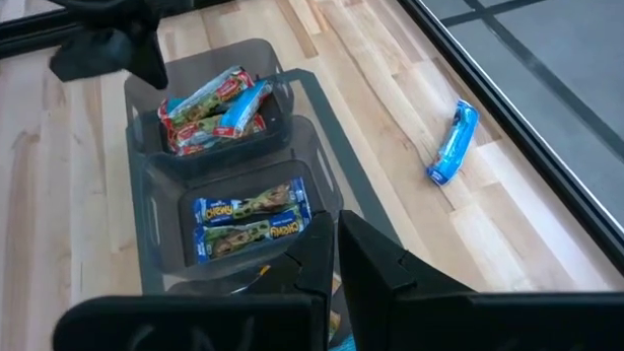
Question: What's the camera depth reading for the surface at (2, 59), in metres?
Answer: approximately 0.560 m

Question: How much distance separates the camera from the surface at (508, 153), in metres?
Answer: approximately 0.440 m

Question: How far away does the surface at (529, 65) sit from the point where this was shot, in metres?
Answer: approximately 1.672 m

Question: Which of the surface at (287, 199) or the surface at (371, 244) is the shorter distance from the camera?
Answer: the surface at (371, 244)

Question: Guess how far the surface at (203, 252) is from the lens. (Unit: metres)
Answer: approximately 0.373 m

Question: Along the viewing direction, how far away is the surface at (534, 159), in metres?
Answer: approximately 0.428 m

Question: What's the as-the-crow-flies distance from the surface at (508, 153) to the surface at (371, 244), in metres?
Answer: approximately 0.441 m

